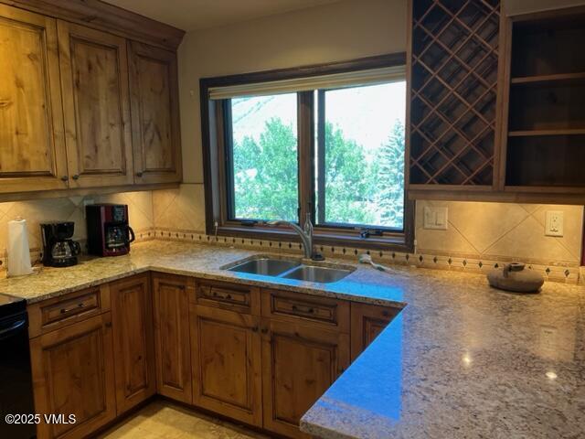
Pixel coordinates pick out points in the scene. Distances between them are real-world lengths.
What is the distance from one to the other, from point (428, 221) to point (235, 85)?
1.59 meters

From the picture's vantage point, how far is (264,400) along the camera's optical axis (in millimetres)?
2357

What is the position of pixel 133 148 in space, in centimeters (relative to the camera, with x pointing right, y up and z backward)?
(-106, 47, -286)

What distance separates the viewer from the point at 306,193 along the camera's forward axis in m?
2.86

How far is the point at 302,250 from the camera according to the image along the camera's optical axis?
2.83m

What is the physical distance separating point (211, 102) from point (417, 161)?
1656 mm

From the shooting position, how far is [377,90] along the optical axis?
258cm

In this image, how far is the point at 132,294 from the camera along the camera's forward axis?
255 cm

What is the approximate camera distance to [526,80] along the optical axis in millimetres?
1821

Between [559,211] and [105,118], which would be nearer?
[559,211]

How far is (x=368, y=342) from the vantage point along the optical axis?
2033 mm

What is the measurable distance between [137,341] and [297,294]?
1.10 meters

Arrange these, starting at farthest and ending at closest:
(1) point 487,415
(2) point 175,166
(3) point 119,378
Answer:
1. (2) point 175,166
2. (3) point 119,378
3. (1) point 487,415

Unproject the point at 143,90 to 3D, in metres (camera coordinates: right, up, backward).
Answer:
(-1.01, 0.88, -2.92)

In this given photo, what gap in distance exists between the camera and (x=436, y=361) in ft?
4.28

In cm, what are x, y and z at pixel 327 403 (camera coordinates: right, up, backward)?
(9, -47, -109)

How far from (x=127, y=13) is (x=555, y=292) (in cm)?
283

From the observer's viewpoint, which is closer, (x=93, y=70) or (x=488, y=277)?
(x=488, y=277)

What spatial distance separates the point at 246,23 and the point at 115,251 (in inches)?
69.0

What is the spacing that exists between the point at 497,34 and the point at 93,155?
2.28 metres

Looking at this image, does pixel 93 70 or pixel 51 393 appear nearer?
pixel 51 393

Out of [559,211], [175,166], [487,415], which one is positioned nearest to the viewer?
[487,415]

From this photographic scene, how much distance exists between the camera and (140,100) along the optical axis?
114 inches
